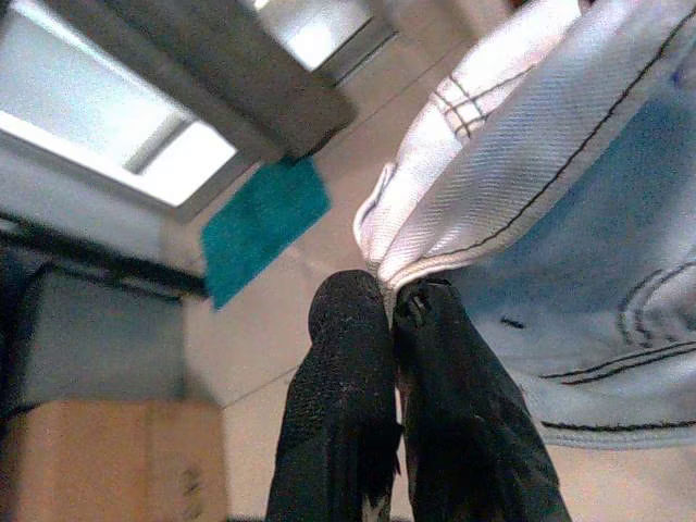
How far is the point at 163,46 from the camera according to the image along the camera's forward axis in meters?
0.878

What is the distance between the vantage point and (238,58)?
91.0 cm

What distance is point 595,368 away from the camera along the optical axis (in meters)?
0.115

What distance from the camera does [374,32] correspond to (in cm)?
111.4

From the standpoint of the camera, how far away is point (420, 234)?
3.30 inches

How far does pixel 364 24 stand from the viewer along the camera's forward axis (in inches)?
43.21

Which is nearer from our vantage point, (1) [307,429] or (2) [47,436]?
(1) [307,429]

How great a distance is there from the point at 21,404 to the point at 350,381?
3.870 feet

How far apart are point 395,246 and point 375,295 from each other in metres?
0.011

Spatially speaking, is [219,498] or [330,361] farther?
[219,498]

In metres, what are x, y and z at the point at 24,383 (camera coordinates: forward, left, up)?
(0.967, 0.731, -0.266)

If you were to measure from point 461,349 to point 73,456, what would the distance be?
41.52 inches

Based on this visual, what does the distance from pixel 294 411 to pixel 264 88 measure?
100.8cm

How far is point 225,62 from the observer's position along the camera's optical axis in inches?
35.81

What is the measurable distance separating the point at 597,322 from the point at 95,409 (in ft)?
3.465

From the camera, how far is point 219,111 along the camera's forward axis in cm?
97.3

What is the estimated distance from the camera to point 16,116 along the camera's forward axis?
1.099m

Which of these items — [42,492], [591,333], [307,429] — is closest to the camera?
[307,429]

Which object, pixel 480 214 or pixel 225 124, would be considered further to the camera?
pixel 225 124

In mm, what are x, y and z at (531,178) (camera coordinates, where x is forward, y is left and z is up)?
(76, -31, 15)

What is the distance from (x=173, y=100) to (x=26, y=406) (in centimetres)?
74.0

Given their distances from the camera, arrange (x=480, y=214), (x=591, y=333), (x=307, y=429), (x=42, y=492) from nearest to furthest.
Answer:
1. (x=307, y=429)
2. (x=480, y=214)
3. (x=591, y=333)
4. (x=42, y=492)

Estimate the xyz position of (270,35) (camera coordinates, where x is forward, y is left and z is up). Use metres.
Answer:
(0.913, 0.174, 0.479)
